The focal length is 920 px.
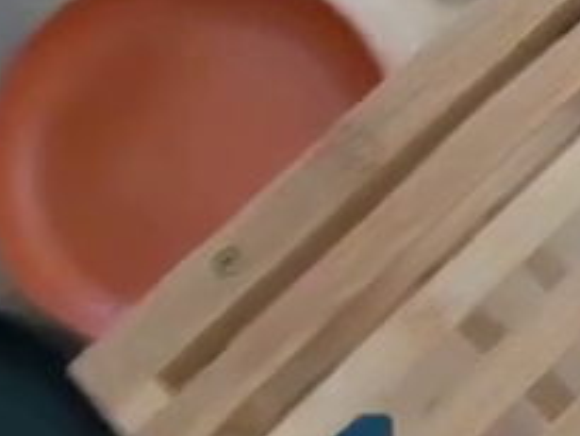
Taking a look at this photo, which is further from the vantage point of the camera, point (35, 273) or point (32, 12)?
point (32, 12)

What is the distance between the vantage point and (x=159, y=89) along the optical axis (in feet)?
1.583

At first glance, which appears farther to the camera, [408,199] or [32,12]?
[32,12]

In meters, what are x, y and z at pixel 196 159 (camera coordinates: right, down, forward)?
(-0.044, -0.028, 0.469)

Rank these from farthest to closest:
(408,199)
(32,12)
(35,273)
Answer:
(32,12), (35,273), (408,199)

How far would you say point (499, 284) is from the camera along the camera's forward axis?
262 millimetres

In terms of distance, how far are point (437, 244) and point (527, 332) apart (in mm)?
37

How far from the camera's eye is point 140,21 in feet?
1.615

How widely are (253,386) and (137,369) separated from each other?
3.5cm

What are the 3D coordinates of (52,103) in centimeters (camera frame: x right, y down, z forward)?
(-11.5, -5.6, 48.2)

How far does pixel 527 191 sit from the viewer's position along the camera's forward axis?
0.880 feet

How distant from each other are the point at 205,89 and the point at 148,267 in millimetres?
96

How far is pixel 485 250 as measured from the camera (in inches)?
10.45

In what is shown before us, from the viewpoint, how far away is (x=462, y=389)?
256 mm

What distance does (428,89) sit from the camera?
0.285m

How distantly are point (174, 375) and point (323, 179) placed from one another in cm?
7.3

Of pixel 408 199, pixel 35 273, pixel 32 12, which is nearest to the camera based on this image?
pixel 408 199

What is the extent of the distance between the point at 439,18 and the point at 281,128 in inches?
4.01

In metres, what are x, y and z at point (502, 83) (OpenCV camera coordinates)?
(0.067, -0.042, 0.286)

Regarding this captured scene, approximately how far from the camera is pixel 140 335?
10.94 inches

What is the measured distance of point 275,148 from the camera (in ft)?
1.519

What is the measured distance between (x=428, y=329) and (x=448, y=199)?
4.0 cm
